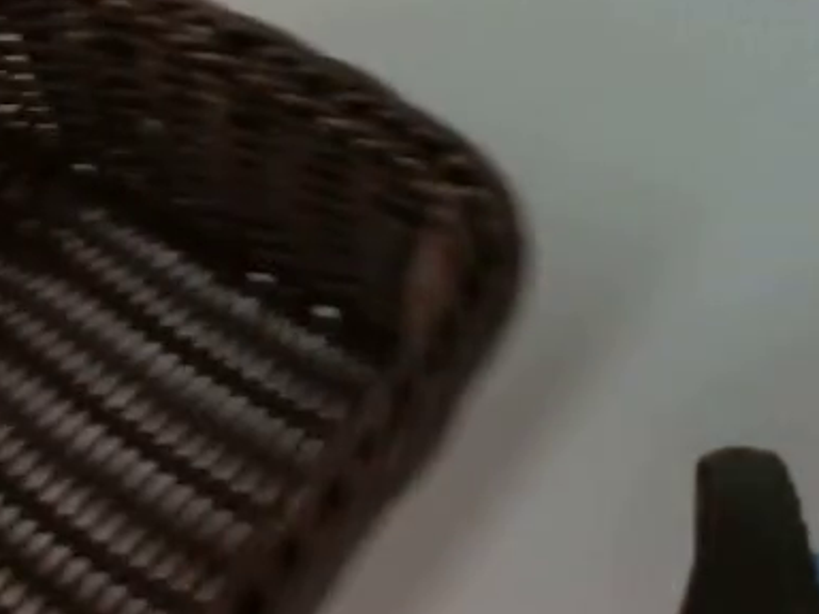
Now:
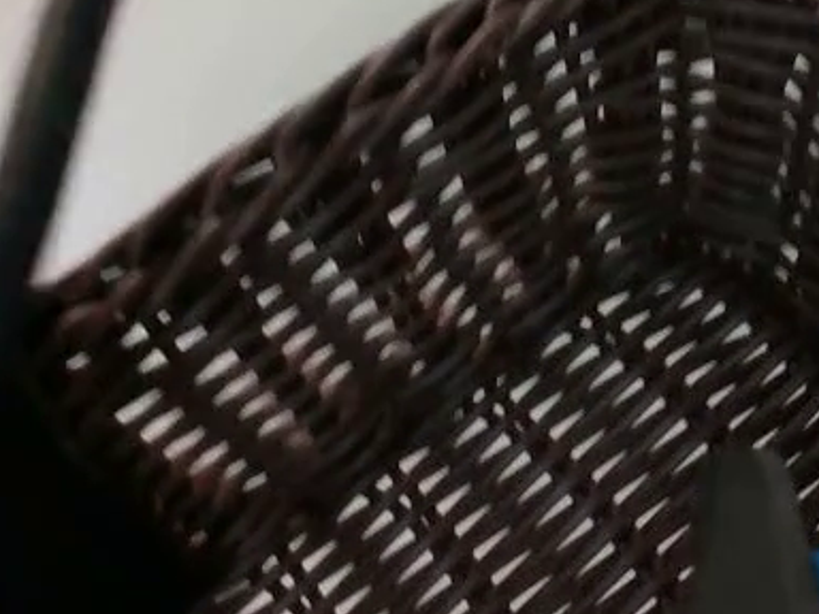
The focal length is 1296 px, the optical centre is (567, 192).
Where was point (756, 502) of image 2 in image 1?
on the gripper
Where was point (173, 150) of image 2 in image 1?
out of view
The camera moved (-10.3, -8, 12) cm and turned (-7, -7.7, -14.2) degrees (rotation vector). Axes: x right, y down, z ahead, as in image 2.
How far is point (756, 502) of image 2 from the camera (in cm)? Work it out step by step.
In image 1: it moves with the camera, so can't triangulate
Depth by eye ≈ 10.5 cm
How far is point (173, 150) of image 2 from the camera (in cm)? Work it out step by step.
In image 1: out of view, so can't triangulate
Depth by eye ≈ 44.2 cm
